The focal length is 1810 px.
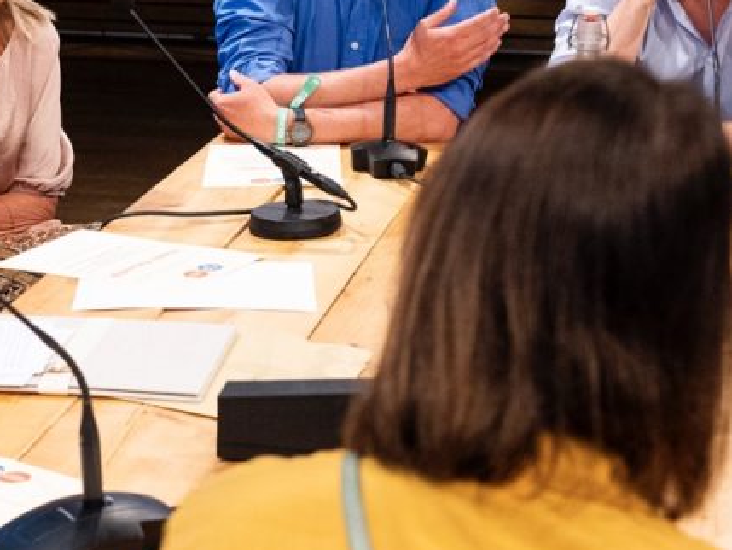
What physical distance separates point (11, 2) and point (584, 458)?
8.02 ft

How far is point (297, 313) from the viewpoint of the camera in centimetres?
249

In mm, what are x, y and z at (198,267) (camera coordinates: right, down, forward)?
(-248, -11, 2678)

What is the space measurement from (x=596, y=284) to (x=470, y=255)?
8 cm

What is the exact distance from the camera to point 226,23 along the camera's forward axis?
12.6 ft

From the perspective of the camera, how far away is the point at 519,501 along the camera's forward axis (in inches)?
43.9

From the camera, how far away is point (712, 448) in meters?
1.20

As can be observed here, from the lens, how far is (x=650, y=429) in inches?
45.0

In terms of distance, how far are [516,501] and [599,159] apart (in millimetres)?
213

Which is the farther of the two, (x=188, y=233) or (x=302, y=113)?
(x=302, y=113)

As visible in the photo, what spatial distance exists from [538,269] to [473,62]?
2.51 m

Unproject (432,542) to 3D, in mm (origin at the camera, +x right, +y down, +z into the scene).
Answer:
(39, 159, 1088)

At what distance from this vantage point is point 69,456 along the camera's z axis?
1990mm

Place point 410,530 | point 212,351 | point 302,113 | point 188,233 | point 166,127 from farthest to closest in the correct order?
point 166,127, point 302,113, point 188,233, point 212,351, point 410,530

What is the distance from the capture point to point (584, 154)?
1.11 meters

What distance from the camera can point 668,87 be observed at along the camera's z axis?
1163 millimetres

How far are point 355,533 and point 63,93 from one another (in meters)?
6.52

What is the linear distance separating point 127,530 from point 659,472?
72 centimetres

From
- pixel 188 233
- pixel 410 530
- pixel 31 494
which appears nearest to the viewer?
pixel 410 530

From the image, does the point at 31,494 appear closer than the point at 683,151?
No

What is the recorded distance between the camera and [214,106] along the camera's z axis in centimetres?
330

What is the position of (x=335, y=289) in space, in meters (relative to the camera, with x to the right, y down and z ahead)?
(-0.04, 0.02, 2.61)
